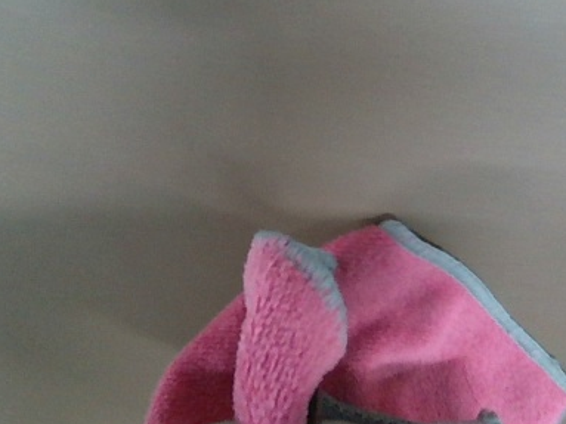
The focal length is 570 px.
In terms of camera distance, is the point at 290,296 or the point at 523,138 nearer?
the point at 290,296

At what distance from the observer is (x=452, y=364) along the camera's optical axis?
183 millimetres

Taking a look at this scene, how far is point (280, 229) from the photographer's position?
0.200 meters

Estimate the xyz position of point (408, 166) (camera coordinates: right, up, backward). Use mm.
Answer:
(41, 15, -183)

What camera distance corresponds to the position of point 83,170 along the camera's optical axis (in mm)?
203

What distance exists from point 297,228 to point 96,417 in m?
0.131

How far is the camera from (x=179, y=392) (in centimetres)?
15.9

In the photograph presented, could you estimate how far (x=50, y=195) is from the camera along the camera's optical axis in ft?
0.686

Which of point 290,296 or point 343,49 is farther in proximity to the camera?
point 343,49

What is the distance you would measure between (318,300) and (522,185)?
3.55 inches

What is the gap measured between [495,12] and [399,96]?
37 mm

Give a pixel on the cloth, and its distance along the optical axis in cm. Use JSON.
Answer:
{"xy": [413, 346], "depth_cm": 17.9}

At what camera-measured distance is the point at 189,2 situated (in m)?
0.171

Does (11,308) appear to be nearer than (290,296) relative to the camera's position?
No

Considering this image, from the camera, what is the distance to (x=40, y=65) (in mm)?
188

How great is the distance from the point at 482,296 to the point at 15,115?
0.552 ft

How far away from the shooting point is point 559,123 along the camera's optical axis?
6.68 inches

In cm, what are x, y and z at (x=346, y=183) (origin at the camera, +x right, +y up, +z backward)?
(2.1, 0.9, -19.0)
